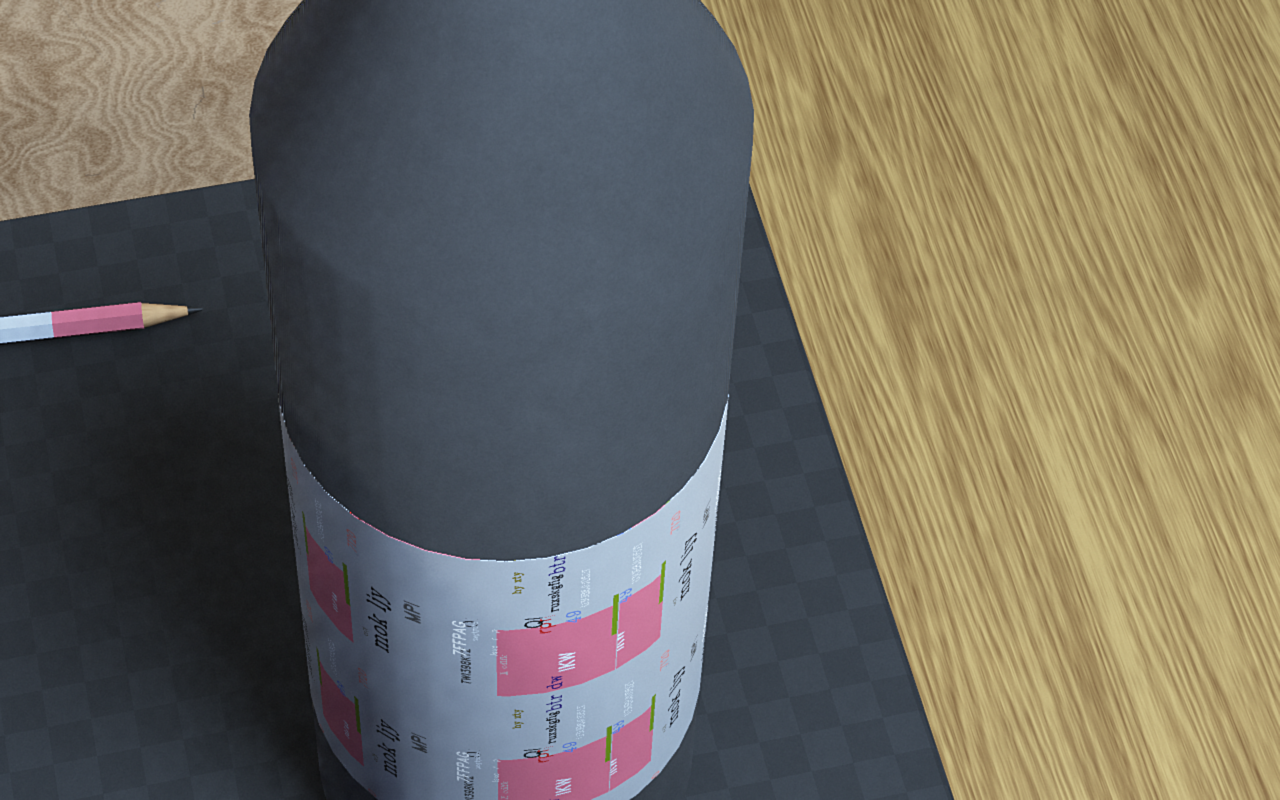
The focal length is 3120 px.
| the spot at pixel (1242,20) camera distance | 180.4 centimeters. |
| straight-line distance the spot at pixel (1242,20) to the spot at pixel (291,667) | 117.8 centimeters. |
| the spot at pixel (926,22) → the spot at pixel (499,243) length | 131.0 centimeters. |
